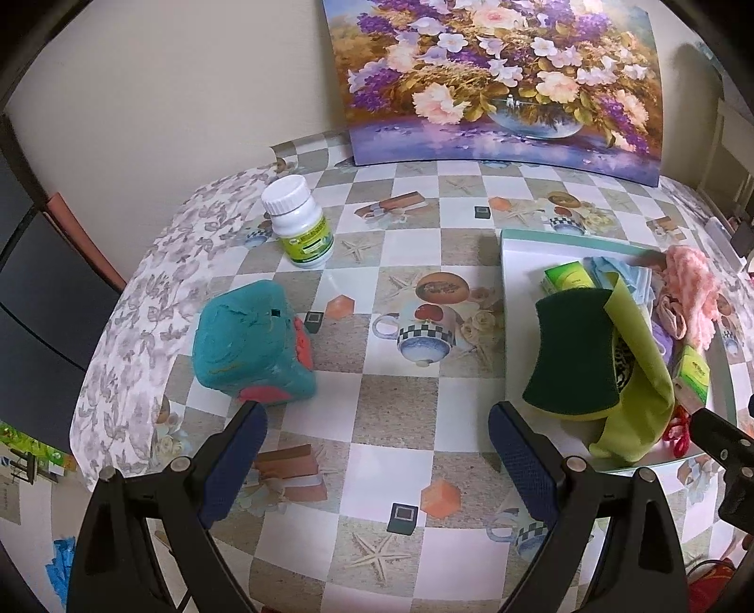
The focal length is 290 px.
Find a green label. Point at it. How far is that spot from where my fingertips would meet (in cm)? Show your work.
Where the fingertips would meet: pixel (375, 399), depth ~ 13.1 cm
Green label: pixel (305, 247), depth ~ 30.1 cm
Forward = object depth - fingertip depth = 30.1 - 13.1 = 17.0 cm
Right of the fingertips ~ -7.6 cm
Down from the fingertips ~ -11.8 cm
Total distance = sqrt(forward**2 + right**2 + down**2) = sqrt(17.0**2 + (-7.6)**2 + (-11.8)**2) = 22.0 cm
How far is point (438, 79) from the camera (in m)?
0.316
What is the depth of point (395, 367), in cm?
24.9
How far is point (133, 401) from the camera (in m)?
0.288
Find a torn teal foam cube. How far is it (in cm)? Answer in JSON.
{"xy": [252, 348], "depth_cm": 18.2}
